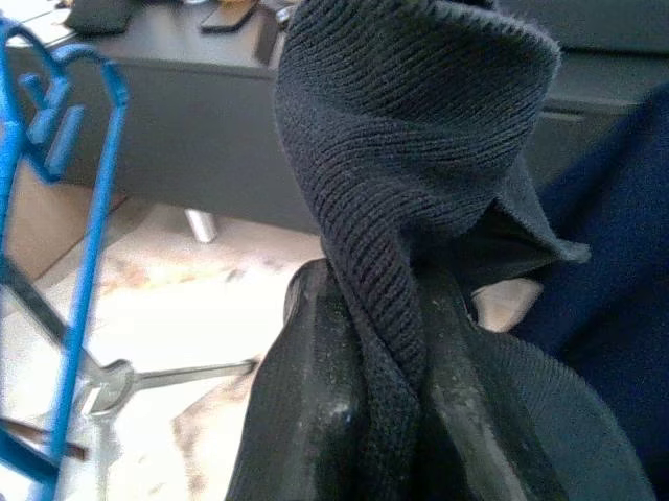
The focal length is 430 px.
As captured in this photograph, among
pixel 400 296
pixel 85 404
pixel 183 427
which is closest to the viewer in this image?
pixel 400 296

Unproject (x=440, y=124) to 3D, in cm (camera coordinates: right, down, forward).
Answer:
(1.6, -2.0, 6.9)

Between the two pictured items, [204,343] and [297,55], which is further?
[204,343]

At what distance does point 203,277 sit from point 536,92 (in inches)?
40.94

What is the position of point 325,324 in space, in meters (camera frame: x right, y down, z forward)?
(-0.002, 0.011, 0.062)

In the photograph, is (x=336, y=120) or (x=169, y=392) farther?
(x=169, y=392)

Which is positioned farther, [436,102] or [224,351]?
[224,351]

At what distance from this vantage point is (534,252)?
0.349ft

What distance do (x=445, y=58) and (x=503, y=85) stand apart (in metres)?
0.011

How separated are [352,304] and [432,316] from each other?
0.013 m

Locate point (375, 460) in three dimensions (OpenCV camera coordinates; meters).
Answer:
(0.005, 0.028, 0.056)

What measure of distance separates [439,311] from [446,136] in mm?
28

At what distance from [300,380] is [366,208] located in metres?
0.026

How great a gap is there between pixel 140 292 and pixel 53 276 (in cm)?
26.0

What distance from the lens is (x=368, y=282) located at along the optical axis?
0.060 metres

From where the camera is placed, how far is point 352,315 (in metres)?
0.062

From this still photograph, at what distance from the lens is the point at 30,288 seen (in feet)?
1.387

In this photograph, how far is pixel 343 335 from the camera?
61mm

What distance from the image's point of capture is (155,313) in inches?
38.30

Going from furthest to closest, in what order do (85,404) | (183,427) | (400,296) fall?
1. (183,427)
2. (85,404)
3. (400,296)

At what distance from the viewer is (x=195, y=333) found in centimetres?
93.0

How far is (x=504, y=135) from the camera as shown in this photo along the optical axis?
7.1 cm

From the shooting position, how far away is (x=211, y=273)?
1044mm
